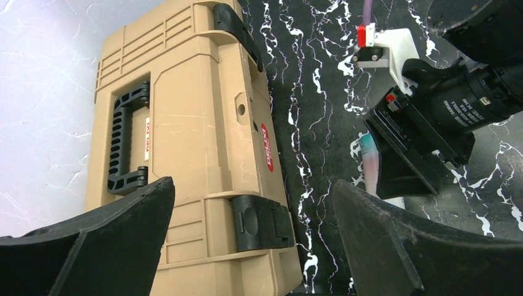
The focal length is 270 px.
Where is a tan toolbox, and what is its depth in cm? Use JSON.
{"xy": [184, 129], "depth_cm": 28.7}
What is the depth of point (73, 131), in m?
0.378
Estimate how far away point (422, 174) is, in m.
0.255
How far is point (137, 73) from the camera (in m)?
0.354
